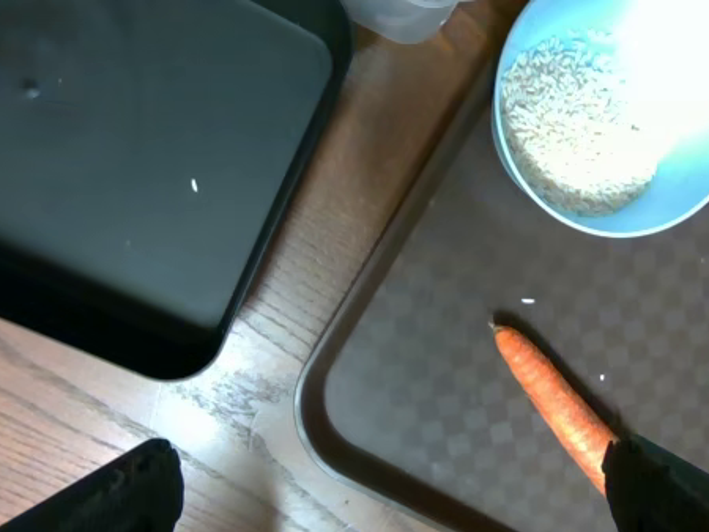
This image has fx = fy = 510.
what's the in-plane offset to the rice located at (574, 134) from the tool tip's line
No need to be exact. right 0.09 metres; up 0.03 metres
With respect to the gripper, is the carrot located at (552, 400) located on the left or on the right? right
Which is closer to the hand's fingertips, the black tray located at (70, 158) or the brown serving tray located at (402, 315)? the brown serving tray
